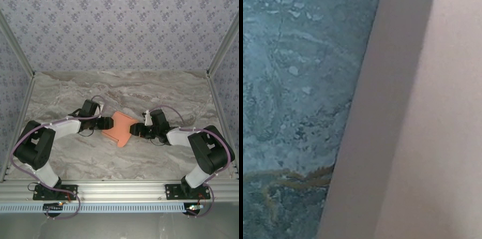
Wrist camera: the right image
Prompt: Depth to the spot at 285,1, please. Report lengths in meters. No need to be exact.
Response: Somewhere near 0.13 meters.

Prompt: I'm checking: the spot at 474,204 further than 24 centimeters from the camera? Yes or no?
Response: no

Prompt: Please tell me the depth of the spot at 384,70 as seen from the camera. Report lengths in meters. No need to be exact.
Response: It's roughly 0.12 meters from the lens.

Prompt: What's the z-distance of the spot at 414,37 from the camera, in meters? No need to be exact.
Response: I'd estimate 0.10 meters.

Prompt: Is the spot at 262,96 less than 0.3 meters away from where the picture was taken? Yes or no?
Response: yes

